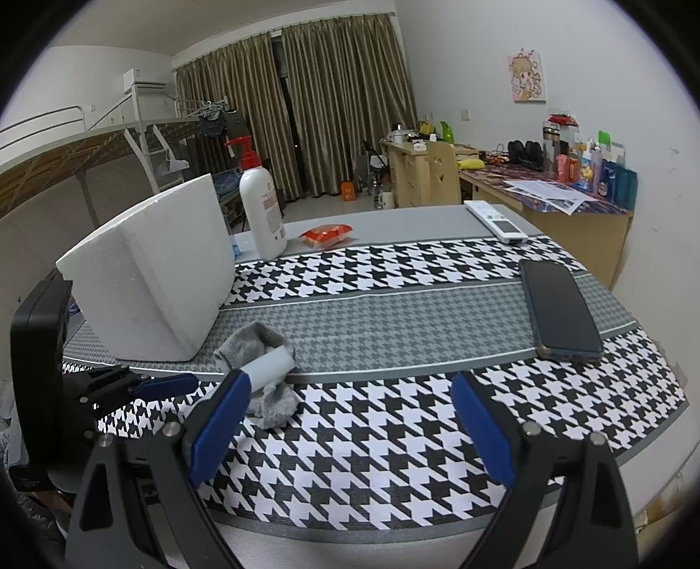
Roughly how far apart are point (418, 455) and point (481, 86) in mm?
2085

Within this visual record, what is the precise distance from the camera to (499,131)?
50.07 inches

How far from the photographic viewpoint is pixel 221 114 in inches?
87.40

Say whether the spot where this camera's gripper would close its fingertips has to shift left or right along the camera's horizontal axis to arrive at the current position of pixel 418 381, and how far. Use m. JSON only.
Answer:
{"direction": "right", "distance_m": 0.050}

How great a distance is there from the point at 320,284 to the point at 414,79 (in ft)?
11.97

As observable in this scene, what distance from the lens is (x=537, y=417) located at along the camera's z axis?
5.71 inches

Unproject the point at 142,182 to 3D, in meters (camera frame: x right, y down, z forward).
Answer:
(-2.500, -1.387, 2.255)

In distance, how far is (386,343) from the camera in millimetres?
232

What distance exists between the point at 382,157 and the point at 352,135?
70.2 centimetres

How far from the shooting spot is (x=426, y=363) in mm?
208

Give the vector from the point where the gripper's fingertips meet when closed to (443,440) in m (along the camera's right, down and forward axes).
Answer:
(0.060, 0.057, 0.023)

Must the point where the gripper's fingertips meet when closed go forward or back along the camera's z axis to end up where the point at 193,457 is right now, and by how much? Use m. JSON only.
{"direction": "back", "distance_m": 0.071}

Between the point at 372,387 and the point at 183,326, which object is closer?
the point at 372,387

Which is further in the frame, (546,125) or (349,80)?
(349,80)

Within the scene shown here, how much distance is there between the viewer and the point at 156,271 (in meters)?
0.19

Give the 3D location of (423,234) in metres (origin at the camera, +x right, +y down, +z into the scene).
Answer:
(0.115, -0.102, 0.409)

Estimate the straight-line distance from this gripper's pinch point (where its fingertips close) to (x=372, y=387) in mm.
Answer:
77

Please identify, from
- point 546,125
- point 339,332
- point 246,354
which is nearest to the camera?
point 246,354

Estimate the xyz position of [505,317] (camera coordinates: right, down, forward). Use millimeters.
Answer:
(153, 19, 233)

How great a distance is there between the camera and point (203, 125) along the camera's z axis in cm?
213.3

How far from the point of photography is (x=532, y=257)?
12.49 inches

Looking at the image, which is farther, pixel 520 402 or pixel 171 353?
pixel 171 353

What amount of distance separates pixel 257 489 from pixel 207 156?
170.75 inches

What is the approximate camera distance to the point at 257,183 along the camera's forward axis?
1.119 feet

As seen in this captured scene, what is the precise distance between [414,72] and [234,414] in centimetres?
381.7

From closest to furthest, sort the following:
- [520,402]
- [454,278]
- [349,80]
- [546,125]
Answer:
1. [520,402]
2. [454,278]
3. [546,125]
4. [349,80]

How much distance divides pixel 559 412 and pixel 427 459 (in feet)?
0.35
